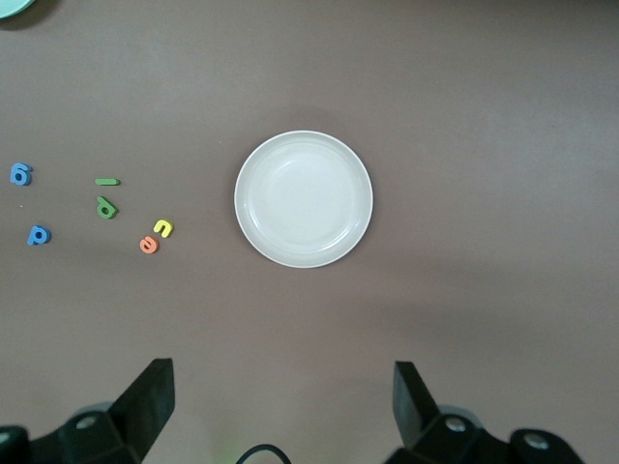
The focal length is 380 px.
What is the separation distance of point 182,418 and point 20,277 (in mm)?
352

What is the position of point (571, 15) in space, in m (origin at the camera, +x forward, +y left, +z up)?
(0.506, -0.353, 0.297)

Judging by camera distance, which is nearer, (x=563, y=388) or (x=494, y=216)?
(x=494, y=216)

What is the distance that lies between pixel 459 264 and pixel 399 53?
323 millimetres

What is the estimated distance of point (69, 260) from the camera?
591 millimetres

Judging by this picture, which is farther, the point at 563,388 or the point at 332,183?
the point at 563,388

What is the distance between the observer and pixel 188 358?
62.0 centimetres

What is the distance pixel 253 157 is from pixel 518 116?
0.383 meters

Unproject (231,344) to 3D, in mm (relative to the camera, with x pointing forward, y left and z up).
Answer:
(613, 132, -183)

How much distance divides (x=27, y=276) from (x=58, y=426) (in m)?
0.276

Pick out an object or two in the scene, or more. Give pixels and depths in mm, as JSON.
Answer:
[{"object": "beige plate", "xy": [304, 198], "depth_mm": 558}]

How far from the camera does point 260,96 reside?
534mm

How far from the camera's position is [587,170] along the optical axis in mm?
546

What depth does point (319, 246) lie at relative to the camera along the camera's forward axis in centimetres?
57.0

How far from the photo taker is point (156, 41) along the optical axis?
1.715ft

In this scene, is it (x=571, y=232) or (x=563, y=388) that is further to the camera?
(x=563, y=388)

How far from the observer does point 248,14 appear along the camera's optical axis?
0.514m

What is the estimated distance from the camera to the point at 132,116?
54.3 centimetres
